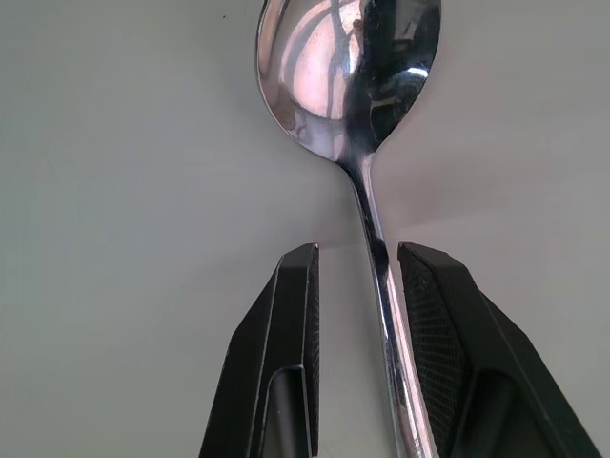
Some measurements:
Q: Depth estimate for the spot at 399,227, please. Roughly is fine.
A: 0.11 meters, roughly.
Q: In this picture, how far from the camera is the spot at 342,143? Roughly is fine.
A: Estimated at 0.10 meters.
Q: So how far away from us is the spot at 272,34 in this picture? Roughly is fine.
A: Its depth is about 0.09 meters.
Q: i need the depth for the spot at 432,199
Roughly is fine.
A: 0.11 meters or so.
